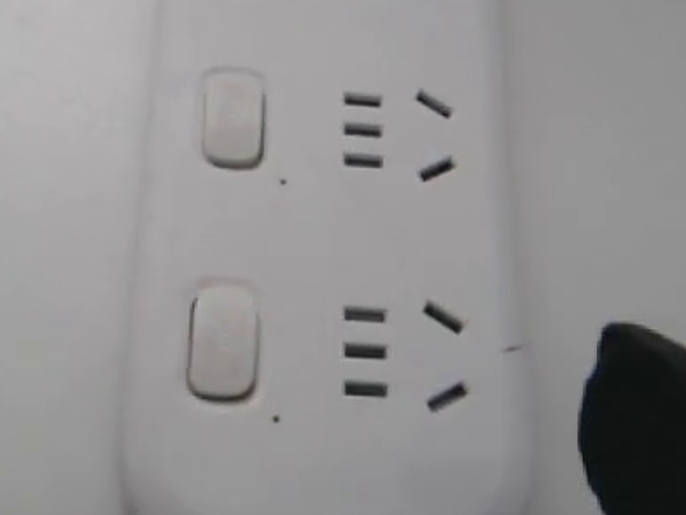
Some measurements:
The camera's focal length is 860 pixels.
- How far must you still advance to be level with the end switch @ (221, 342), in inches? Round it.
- 1 in.
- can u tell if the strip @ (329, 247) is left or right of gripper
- Right.
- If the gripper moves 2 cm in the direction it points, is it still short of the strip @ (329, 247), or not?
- Yes.
